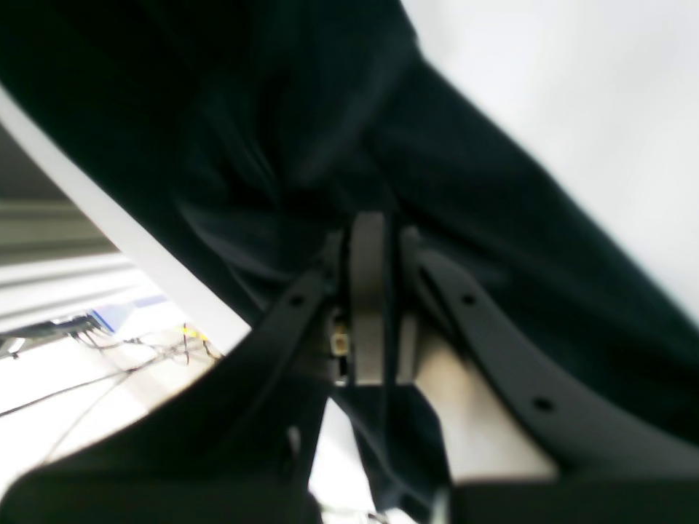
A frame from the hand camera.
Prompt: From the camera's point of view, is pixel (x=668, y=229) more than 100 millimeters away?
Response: Yes

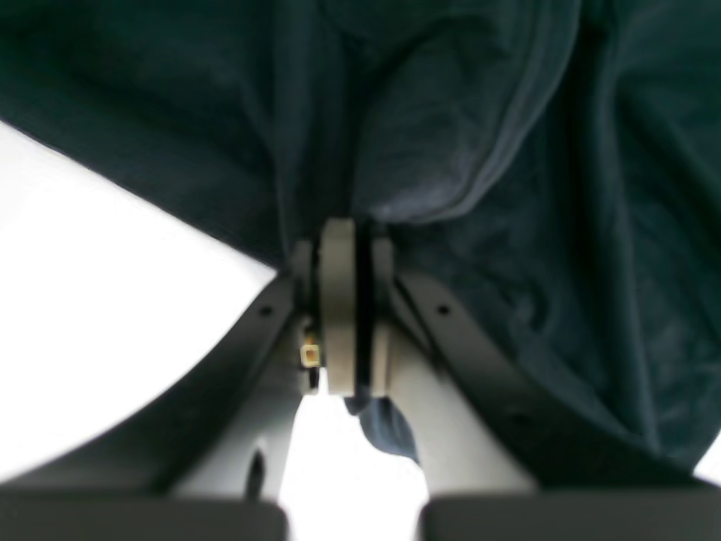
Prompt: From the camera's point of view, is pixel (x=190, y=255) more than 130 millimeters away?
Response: Yes

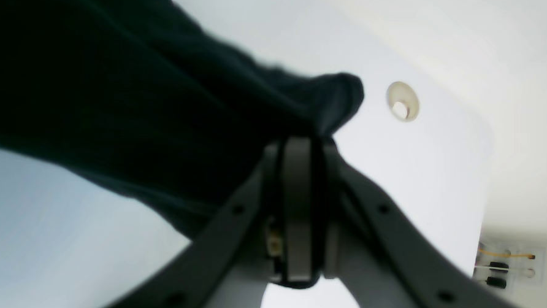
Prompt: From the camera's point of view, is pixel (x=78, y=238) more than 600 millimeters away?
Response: No

